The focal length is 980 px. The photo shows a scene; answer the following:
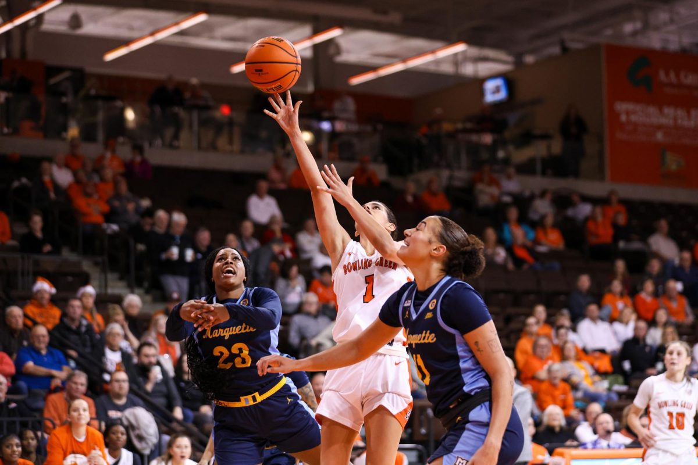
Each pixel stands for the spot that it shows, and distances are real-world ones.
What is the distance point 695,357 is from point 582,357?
1.91 m

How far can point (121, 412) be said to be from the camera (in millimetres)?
9812

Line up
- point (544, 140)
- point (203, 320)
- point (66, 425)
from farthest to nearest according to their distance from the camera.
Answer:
point (544, 140), point (66, 425), point (203, 320)

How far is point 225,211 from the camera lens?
16.8 meters

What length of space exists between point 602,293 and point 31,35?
547 inches

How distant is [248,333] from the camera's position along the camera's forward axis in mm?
5500

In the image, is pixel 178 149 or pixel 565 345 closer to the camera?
pixel 565 345

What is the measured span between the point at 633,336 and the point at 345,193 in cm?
1128

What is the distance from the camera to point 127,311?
40.8ft

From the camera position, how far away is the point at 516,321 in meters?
15.6

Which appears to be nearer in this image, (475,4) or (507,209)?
(507,209)

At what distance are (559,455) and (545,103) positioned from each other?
16594mm

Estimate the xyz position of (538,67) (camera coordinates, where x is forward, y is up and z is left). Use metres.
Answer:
(25.17, 4.24, -4.87)

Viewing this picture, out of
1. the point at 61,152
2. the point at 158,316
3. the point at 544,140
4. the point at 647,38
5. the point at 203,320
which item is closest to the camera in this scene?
the point at 203,320

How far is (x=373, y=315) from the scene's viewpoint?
5.41m

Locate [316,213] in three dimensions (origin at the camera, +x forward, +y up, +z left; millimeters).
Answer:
(5797, 115, 195)

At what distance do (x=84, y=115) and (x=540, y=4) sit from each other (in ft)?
39.8

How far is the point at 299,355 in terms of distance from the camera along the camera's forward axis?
41.6 feet

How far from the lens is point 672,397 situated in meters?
8.10

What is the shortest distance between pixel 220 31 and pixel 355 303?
22.5 meters

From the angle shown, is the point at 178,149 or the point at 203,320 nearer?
the point at 203,320

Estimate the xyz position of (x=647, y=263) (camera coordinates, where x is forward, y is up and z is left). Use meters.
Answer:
(19.08, -0.61, -5.83)

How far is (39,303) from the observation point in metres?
11.7
